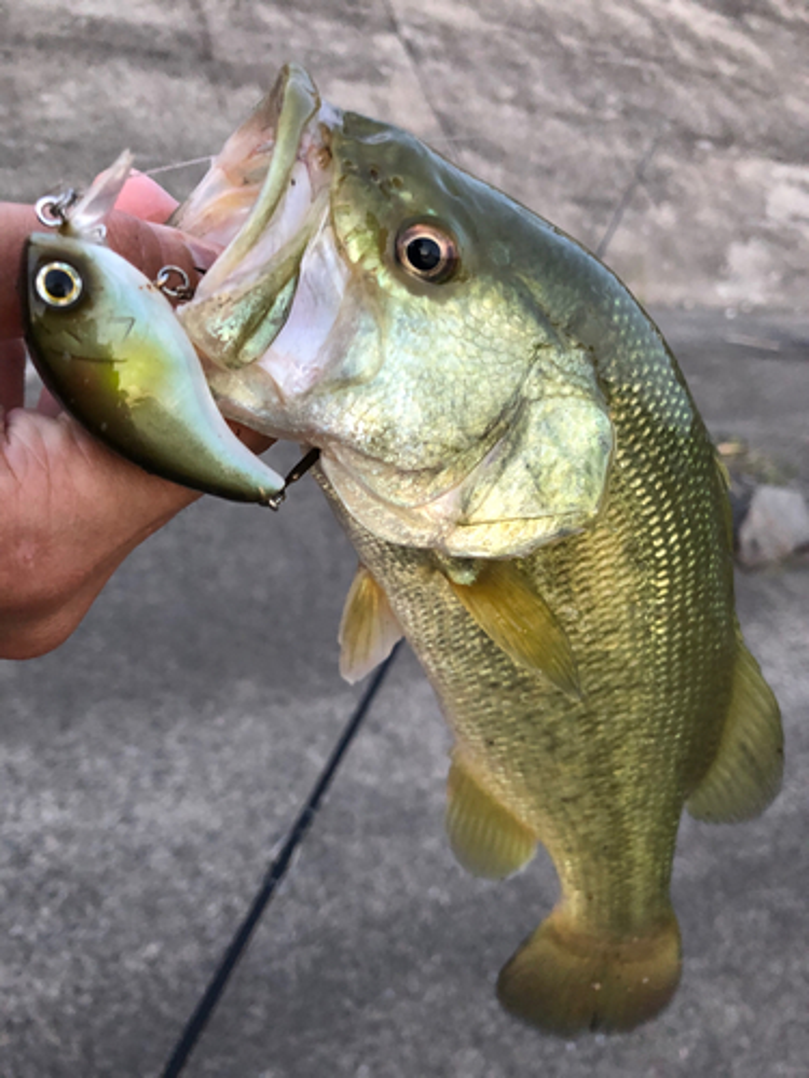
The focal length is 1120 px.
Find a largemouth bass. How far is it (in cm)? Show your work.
Pixel: (497, 516)
Opposite edges: (290, 67), (678, 973)
Span in the image = sqrt((678 - 290)^2 + (973 - 67)^2) = 986 px
Actual span ≈ 26.0 cm
Depth = focal length * actual span / span in the image = 1120 * 26.0 / 986 = 29.5 cm
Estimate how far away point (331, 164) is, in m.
0.256
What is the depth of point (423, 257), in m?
0.266
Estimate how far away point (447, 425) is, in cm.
27.2
